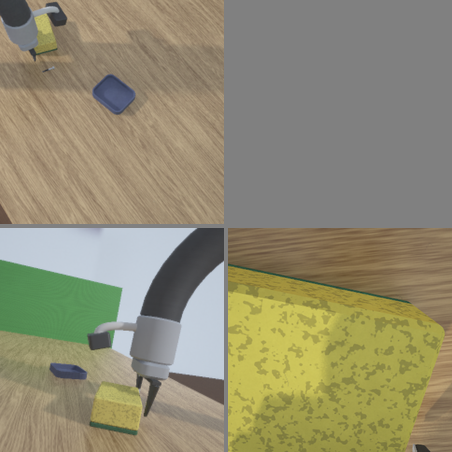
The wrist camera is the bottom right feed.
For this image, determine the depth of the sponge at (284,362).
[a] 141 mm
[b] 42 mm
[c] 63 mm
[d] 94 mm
[c] 63 mm
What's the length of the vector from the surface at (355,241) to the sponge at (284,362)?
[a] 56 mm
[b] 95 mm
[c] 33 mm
[a] 56 mm
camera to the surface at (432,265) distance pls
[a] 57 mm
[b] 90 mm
[b] 90 mm
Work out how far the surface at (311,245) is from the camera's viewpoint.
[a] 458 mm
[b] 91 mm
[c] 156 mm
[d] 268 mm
[b] 91 mm
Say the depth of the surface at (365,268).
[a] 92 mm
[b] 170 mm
[a] 92 mm
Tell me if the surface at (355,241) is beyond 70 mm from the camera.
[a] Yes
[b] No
[a] Yes
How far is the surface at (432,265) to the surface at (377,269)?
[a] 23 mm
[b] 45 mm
[a] 23 mm
